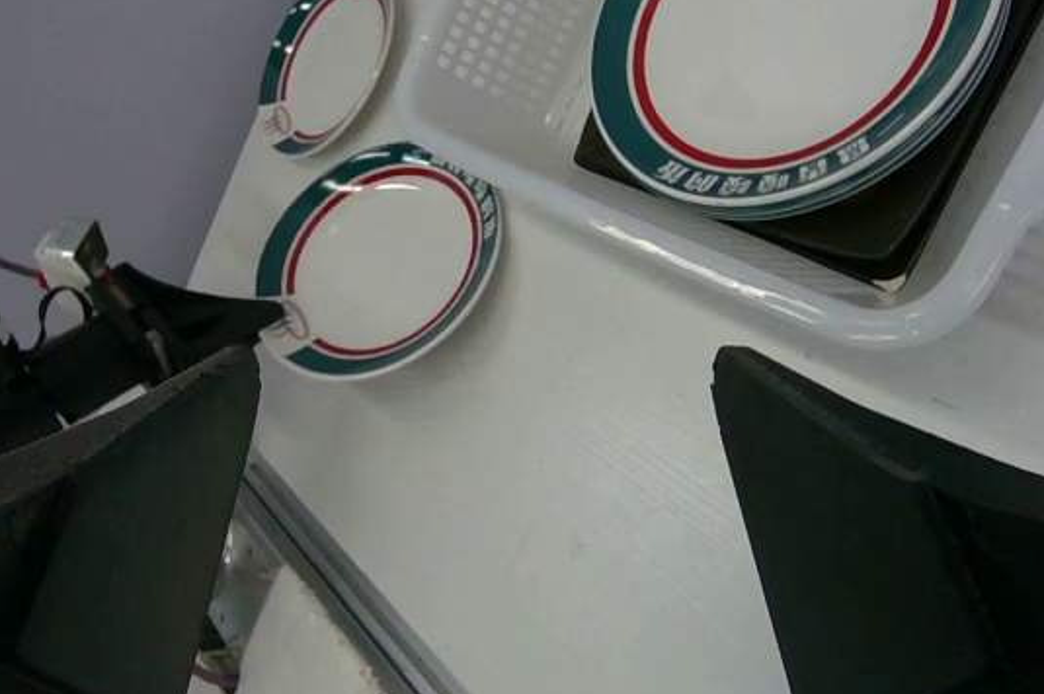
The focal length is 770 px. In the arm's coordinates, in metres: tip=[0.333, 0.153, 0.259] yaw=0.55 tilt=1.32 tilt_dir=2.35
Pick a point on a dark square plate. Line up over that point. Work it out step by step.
Dark square plate: pixel (953, 160)
Where the gripper would land: (888, 467)
Error right in the picture ≈ 0.060 m
Error up in the picture ≈ 0.115 m
Picture right, in the arm's axes = (cos(yaw), sin(yaw)) = (cos(0.55), sin(0.55)) = (0.853, 0.523)
Picture up, in the arm's axes = (-sin(yaw), cos(yaw)) = (-0.523, 0.853)
Move = error right * picture right + error up * picture up = 0.060 * (0.853, 0.523) + 0.115 * (-0.523, 0.853) = (-0.009, 0.129) m
Target = tip + move = (0.333, 0.153) + (-0.009, 0.129) = (0.324, 0.282) m
Length of the move = sqrt((-0.009)^2 + 0.129^2) = 0.129 m
Lined up before the move (within 0.02 m)? 0.129 >= 0.02, so no
